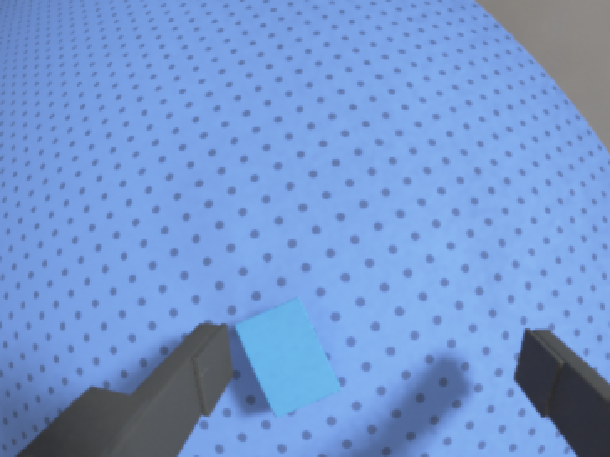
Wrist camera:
| measured depth of the block seen at x=287, y=357 | 4.8 in |
| closest to lens, the spot at pixel x=287, y=256 or the spot at pixel x=128, y=134 | the spot at pixel x=287, y=256 |
| depth reading for the spot at pixel x=578, y=151 | 6.6 in |
| the spot at pixel x=381, y=168 distance to camera | 6.6 in |
